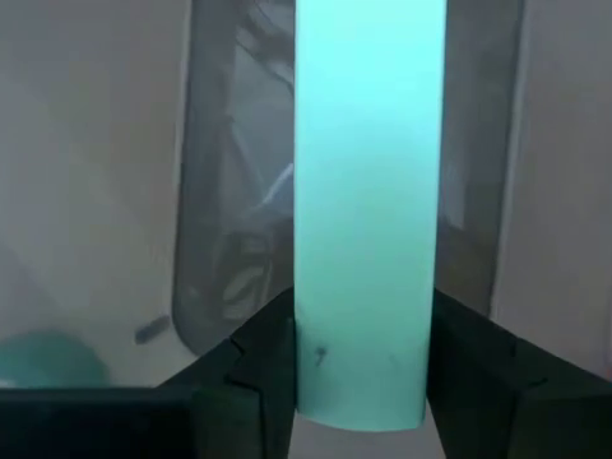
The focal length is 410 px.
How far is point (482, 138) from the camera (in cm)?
15.2
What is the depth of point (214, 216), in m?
0.160
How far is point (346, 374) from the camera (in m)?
0.083
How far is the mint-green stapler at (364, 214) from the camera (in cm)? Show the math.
Physical size: about 2.7 cm
Opposite edges: (294, 213), (436, 216)
Apparent size = sqrt((436 - 294)^2 + (216 - 213)^2) = 142 px
Depth = focal length * physical size / apparent size = 410 * 2.7 / 142 = 7.8 cm
